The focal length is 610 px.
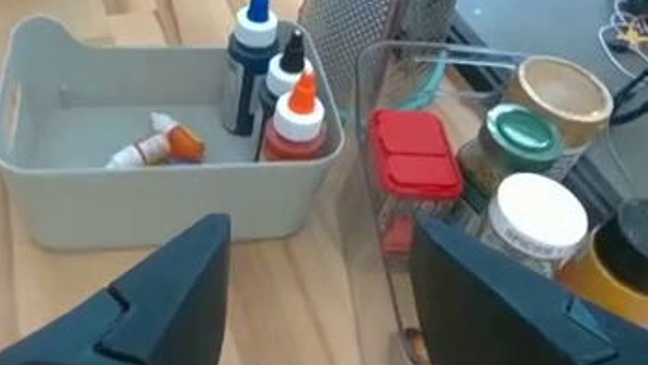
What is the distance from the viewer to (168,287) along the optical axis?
0.075m

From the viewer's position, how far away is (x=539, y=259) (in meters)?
0.305

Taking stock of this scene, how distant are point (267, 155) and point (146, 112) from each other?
0.137m

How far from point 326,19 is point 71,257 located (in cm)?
24.2

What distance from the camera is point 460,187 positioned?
0.347 metres

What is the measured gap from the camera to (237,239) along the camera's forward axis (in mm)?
388

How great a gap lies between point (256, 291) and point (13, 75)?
19.8 cm

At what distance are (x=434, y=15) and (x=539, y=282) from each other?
1.322 feet

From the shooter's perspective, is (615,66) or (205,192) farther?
(615,66)

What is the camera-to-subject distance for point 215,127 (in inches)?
17.67

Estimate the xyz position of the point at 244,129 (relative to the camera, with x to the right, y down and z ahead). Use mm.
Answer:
(-59, -40, 442)

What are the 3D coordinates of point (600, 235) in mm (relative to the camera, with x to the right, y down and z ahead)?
(138, 26, 319)

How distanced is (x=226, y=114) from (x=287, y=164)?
0.411 ft

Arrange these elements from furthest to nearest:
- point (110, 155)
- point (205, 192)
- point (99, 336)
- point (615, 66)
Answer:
point (615, 66), point (110, 155), point (205, 192), point (99, 336)

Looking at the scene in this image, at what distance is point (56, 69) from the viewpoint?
0.401m

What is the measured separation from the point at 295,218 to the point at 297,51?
105 mm

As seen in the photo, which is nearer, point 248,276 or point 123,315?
point 123,315

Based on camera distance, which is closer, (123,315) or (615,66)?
(123,315)

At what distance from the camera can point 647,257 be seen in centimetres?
29.8

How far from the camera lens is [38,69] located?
385mm

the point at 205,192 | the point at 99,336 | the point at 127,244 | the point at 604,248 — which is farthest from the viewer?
the point at 127,244

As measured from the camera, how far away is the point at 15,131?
1.130 ft

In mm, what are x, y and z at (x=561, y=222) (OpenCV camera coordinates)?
(114, 19, 305)
